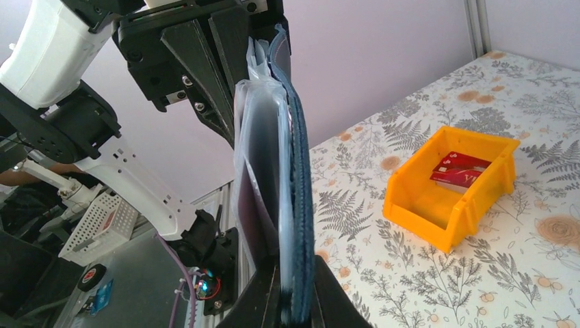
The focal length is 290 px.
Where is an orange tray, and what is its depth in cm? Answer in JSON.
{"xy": [440, 213], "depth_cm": 46.4}
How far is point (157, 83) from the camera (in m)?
0.184
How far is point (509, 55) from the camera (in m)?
0.672
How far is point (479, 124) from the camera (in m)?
0.565
